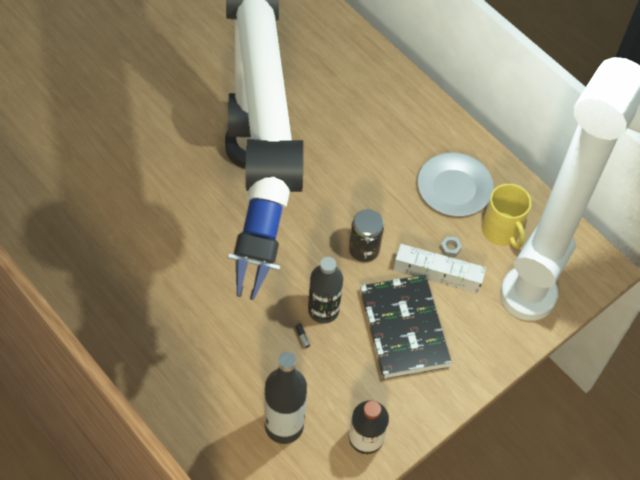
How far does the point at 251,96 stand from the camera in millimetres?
2111

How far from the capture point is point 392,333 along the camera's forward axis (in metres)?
2.287

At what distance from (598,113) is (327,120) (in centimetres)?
91.2

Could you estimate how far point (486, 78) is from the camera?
8.480ft

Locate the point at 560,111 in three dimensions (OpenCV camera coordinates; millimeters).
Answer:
(511, -273, 2434)

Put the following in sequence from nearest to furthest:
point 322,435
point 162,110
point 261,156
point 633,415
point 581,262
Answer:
point 261,156
point 322,435
point 581,262
point 162,110
point 633,415

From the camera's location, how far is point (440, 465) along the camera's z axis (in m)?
2.919

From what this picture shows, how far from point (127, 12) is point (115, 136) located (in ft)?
1.186

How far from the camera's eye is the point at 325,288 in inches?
86.60

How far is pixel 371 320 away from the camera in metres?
2.300

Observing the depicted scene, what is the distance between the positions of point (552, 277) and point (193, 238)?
0.748 metres

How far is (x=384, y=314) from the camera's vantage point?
230.8 centimetres

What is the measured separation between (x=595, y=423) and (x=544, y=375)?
181mm

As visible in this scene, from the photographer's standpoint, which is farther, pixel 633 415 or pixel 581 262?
pixel 633 415

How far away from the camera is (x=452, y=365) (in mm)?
2283

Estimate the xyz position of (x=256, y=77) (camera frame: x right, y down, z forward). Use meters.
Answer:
(-0.117, -0.300, 2.117)

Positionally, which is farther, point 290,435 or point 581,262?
point 581,262

